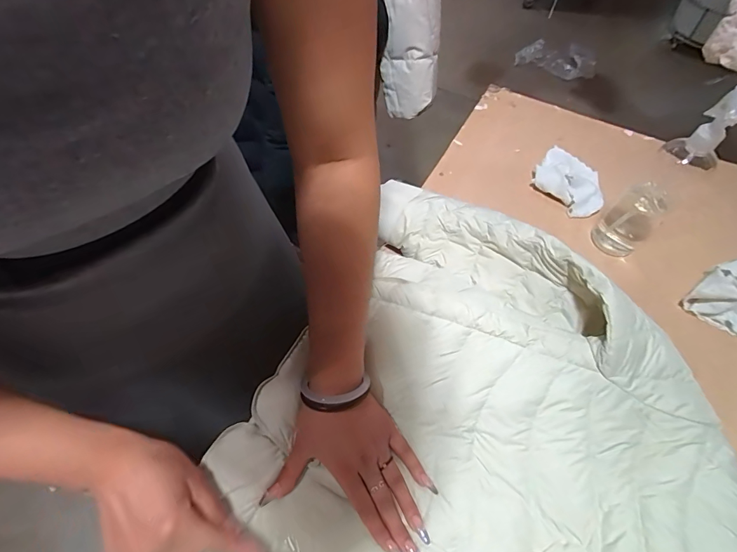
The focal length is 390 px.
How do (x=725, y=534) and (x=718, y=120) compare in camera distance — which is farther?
(x=718, y=120)

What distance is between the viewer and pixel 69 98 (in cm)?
16.3

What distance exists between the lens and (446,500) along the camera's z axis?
38.8 centimetres

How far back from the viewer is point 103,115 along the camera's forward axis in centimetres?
17.6

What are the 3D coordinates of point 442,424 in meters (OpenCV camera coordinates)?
(0.079, 0.158, 0.415)

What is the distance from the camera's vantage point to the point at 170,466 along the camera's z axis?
330 millimetres

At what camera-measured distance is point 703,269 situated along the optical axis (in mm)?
588

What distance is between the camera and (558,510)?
0.379 meters

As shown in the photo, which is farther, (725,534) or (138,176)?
(725,534)

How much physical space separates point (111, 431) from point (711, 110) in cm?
69.1

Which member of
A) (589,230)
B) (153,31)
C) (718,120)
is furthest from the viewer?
(589,230)

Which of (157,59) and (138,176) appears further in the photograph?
(138,176)

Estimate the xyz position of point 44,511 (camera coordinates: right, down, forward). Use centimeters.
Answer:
(-92.6, 67.4, 111.3)

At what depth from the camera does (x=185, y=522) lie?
305 mm

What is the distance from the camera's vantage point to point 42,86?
0.510 ft

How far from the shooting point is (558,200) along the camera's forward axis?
2.081ft

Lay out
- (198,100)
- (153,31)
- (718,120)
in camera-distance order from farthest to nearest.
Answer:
1. (718,120)
2. (198,100)
3. (153,31)

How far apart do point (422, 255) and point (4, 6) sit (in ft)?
1.473

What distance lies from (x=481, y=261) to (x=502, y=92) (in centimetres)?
47.6

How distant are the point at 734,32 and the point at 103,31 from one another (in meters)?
0.856

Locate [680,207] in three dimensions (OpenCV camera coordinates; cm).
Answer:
(51.7, -11.3, 64.7)

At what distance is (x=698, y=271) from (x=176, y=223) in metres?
0.703

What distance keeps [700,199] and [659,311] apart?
0.828ft
